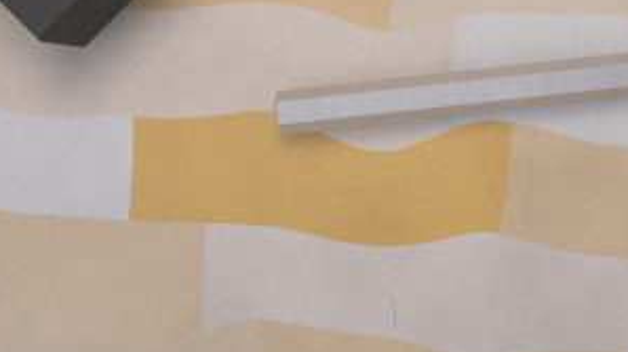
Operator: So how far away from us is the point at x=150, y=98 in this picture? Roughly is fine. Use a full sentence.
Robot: The point at x=150, y=98 has a depth from the camera of 175 millimetres.
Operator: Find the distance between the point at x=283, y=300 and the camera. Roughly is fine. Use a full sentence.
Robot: By my estimate, the point at x=283, y=300 is 175 millimetres from the camera.
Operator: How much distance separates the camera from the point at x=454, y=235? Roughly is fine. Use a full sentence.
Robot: The camera sees the point at x=454, y=235 at a depth of 169 millimetres.
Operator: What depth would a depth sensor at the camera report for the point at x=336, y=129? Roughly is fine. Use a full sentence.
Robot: The point at x=336, y=129 is at a depth of 170 millimetres.
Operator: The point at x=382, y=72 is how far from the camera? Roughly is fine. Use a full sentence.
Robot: Along the camera's viewing axis, the point at x=382, y=72 is 168 millimetres out.
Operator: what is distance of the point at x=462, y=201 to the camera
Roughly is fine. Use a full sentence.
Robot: The point at x=462, y=201 is at a depth of 169 millimetres.
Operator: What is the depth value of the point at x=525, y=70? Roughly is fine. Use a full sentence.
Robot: The z-distance from the camera to the point at x=525, y=70 is 159 millimetres.
